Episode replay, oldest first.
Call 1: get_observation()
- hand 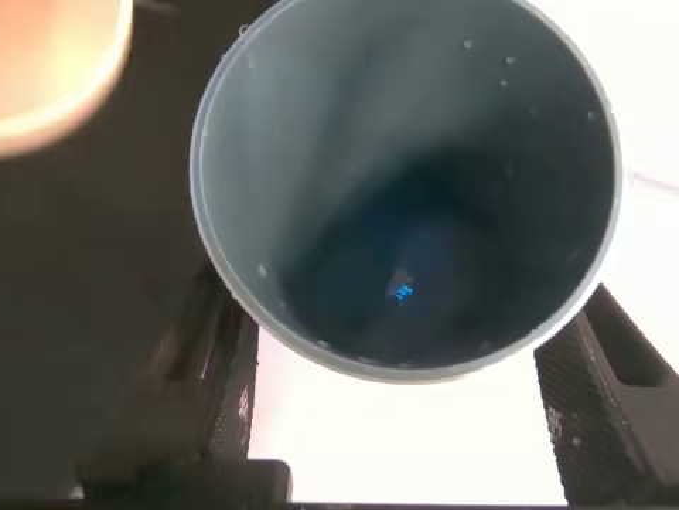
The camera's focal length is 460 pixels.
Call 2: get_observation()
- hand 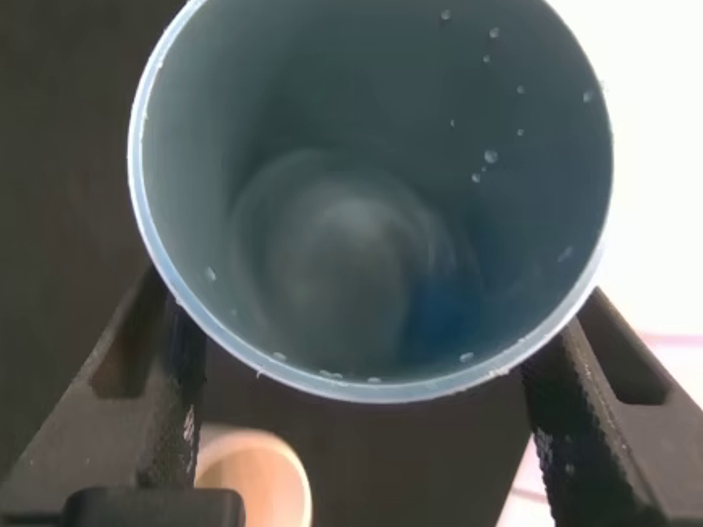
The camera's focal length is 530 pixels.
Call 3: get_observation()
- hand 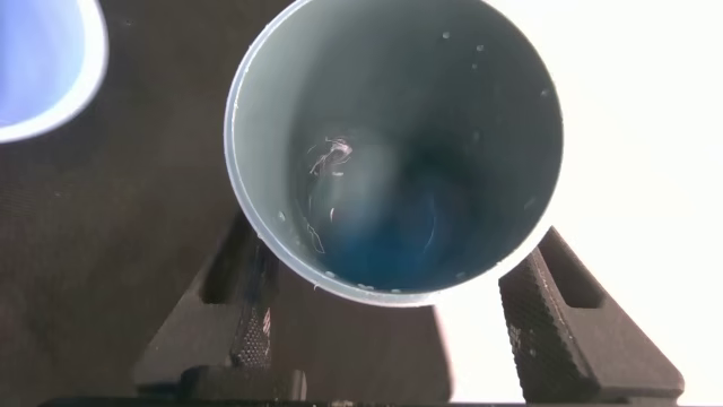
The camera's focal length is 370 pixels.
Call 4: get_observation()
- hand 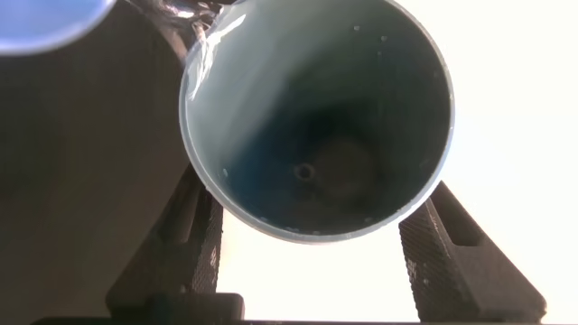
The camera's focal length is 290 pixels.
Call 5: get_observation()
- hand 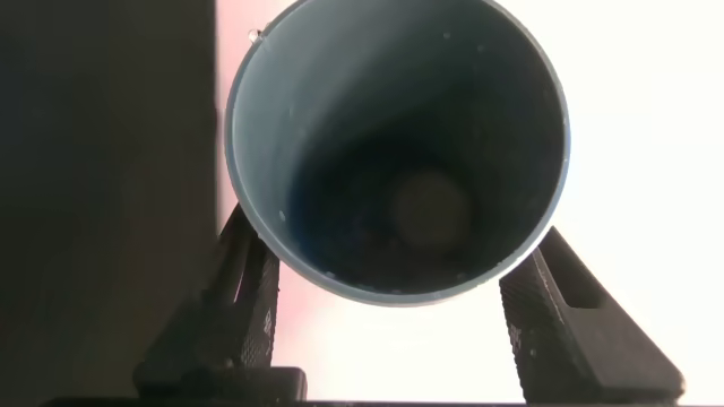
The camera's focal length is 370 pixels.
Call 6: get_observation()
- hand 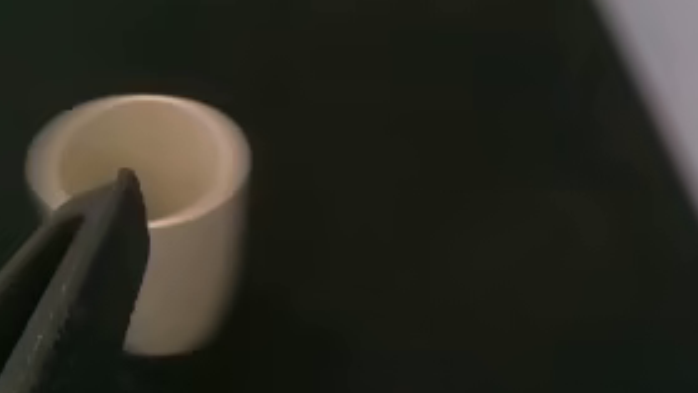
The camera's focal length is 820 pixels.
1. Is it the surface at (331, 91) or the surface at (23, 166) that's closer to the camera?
The surface at (23, 166)
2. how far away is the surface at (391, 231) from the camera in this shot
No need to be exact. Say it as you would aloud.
Forty-seven centimetres
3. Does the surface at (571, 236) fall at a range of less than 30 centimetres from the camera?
Nope
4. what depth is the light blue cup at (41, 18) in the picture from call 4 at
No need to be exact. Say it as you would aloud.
Nine centimetres
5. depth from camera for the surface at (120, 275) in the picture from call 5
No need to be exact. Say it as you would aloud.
Thirty-four centimetres
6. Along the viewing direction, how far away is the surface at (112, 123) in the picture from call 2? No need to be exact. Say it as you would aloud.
Thirty-two centimetres
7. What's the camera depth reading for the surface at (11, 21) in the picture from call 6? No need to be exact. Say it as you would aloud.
Fifty-five centimetres
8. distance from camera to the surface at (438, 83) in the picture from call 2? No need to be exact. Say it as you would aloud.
Eleven centimetres
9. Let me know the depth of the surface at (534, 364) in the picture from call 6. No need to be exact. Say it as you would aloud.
Forty-one centimetres
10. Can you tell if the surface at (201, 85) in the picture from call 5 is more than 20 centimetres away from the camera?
Yep
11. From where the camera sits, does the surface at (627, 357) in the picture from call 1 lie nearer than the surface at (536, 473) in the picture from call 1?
Yep
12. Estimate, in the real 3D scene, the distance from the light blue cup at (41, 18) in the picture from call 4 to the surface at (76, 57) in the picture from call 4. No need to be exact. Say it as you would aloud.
Thirteen centimetres
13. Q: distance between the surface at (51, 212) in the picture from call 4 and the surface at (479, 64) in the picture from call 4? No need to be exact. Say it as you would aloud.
Thirty-two centimetres
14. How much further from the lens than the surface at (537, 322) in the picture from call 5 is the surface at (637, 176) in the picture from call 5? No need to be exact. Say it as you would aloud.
Twenty-eight centimetres
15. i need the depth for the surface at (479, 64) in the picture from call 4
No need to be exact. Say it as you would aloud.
Twenty-one centimetres
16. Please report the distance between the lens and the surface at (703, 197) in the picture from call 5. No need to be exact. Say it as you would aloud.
Thirty-seven centimetres
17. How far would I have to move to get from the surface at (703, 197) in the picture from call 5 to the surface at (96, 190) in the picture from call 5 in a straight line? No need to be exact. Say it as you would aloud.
Fifty-six centimetres
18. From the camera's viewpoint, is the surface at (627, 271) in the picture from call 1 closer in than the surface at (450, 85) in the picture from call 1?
Nope
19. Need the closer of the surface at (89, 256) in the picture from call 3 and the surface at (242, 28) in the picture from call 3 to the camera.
The surface at (89, 256) in the picture from call 3
